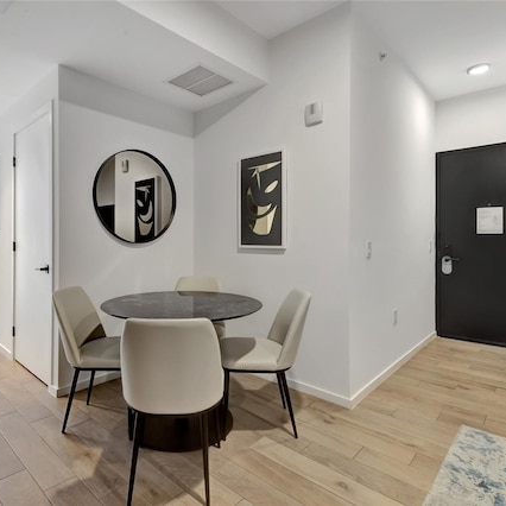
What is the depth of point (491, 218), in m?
3.717
